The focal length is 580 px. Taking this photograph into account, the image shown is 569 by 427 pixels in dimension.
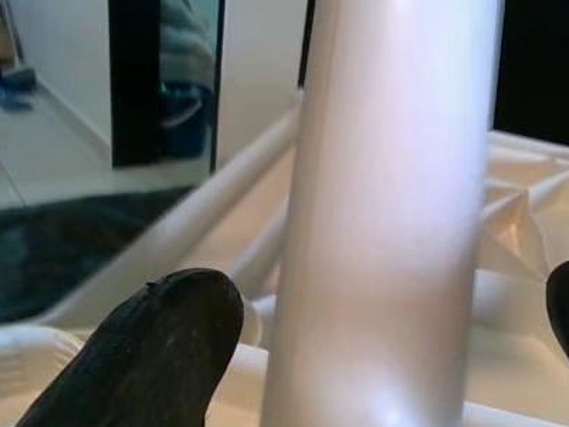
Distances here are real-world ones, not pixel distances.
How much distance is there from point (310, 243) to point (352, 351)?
0.80 inches

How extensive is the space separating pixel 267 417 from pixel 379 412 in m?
0.020

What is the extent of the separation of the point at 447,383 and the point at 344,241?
0.100 feet

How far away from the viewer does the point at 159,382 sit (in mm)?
71

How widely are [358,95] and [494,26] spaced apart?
0.030 m

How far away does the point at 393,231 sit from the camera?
96 millimetres

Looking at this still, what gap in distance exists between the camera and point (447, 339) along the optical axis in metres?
0.095

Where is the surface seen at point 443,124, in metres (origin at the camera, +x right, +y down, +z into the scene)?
(0.029, -0.016, 0.101)

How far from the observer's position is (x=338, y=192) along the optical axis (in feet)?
0.327

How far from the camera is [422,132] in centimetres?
10.0

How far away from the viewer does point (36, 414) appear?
68 mm

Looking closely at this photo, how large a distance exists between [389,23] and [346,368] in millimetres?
60

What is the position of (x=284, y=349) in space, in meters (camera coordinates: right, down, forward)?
(0.000, 0.023, 0.098)

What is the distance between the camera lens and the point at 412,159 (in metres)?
0.099

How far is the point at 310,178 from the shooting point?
104 millimetres

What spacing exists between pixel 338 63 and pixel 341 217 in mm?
30

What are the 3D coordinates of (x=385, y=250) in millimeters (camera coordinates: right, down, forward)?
(17, 6, 95)

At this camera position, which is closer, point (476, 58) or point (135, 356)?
point (135, 356)

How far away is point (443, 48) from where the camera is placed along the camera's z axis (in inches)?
3.99
